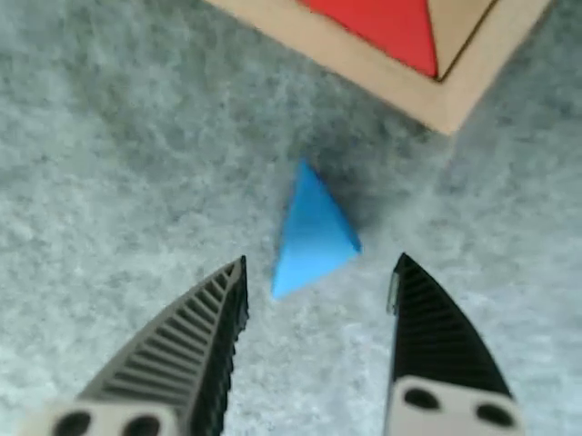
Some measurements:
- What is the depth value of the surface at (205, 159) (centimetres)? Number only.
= 12.5
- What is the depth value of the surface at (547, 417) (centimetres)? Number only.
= 15.6
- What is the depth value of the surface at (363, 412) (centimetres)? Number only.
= 16.4
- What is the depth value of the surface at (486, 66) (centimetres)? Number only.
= 10.0
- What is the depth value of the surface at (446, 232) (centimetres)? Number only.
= 12.9
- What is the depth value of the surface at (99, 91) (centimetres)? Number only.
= 11.9
